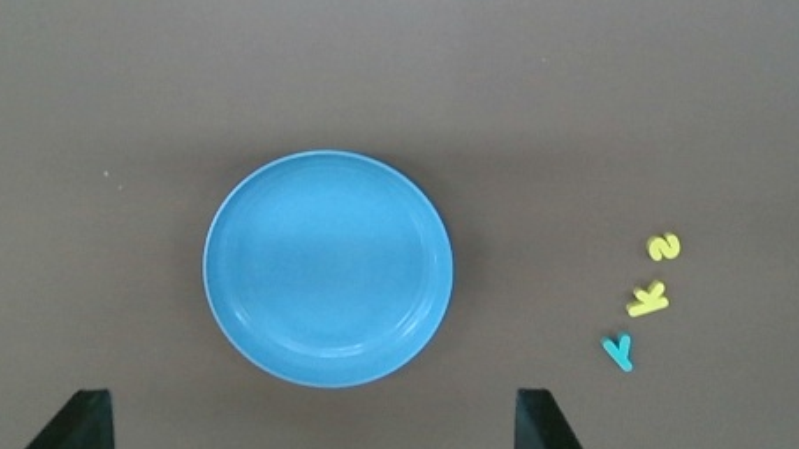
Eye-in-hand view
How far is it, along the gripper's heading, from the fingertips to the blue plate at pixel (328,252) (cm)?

In the pointing direction, the distance still to close between the jaws and the blue plate at pixel (328,252) is 38.7 cm.

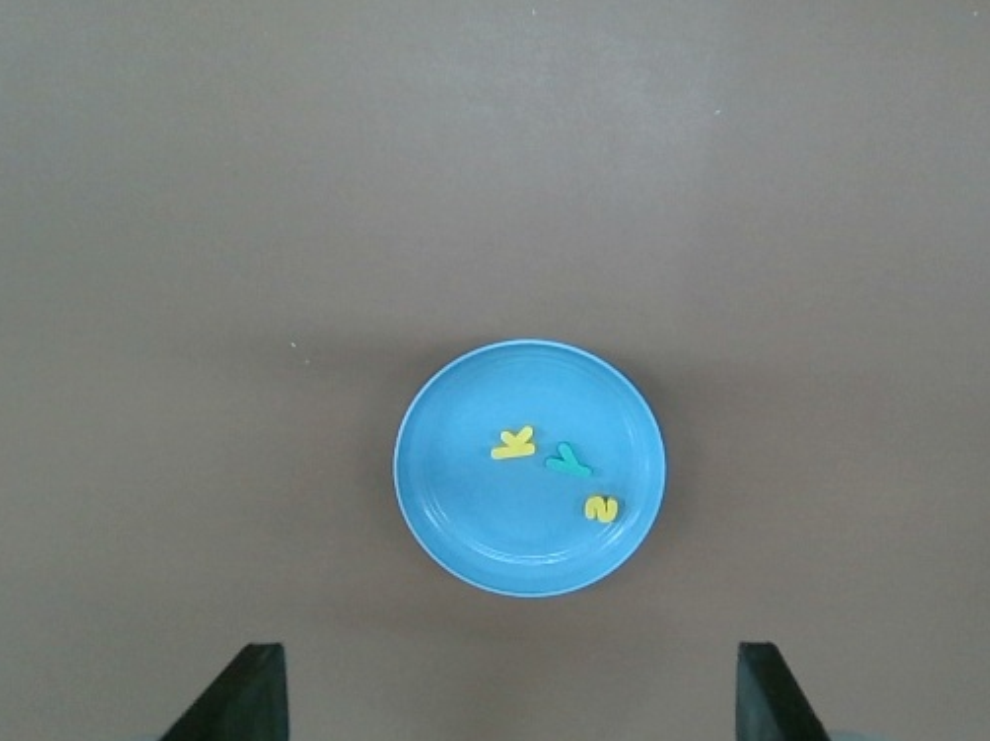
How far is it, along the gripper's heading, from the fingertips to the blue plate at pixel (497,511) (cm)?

In the pointing direction, the distance still to close between the jaws and the blue plate at pixel (497,511) is 41.3 cm.

